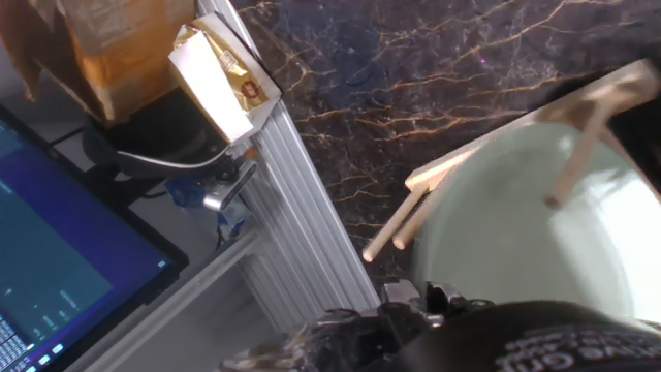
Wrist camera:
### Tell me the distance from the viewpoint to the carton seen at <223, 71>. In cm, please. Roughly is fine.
It's roughly 50 cm from the lens.

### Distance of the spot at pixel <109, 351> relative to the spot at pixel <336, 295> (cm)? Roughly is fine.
Looks like 33 cm.

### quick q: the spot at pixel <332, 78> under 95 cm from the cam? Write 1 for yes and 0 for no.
1

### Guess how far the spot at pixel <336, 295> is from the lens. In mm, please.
About 756 mm.

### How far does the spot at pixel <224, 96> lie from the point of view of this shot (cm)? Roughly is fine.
It's 51 cm away.

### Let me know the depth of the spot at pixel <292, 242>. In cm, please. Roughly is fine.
It's roughly 74 cm from the lens.

